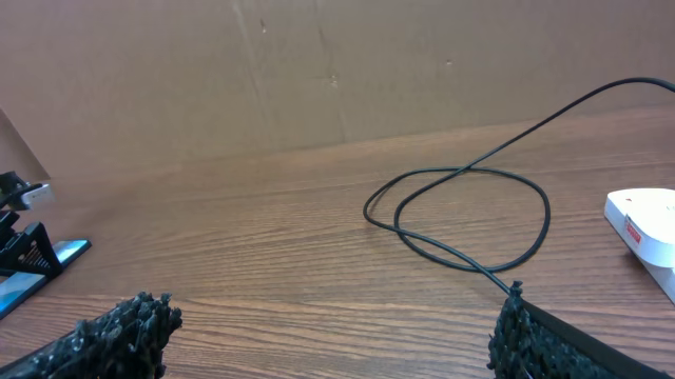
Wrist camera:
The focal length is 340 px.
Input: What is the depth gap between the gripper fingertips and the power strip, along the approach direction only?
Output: about 0.20 meters
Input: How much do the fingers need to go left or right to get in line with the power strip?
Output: 0.27 meters to the right
